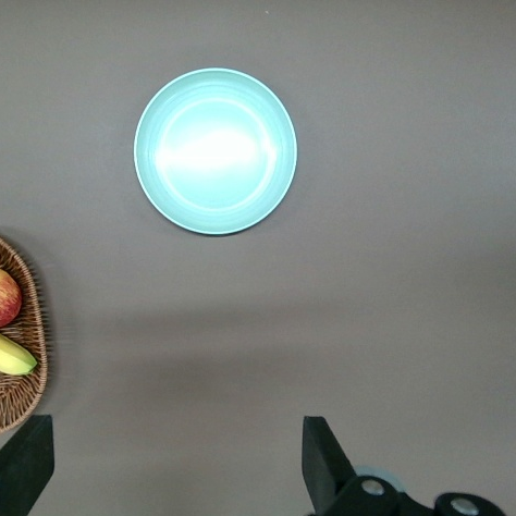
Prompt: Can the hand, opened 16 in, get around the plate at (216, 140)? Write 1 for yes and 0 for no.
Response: 1

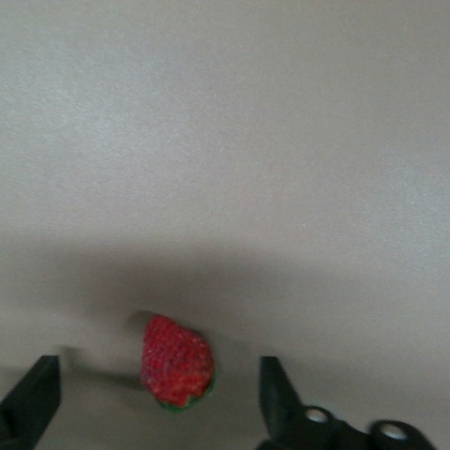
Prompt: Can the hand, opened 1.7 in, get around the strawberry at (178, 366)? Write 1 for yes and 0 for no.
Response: 1

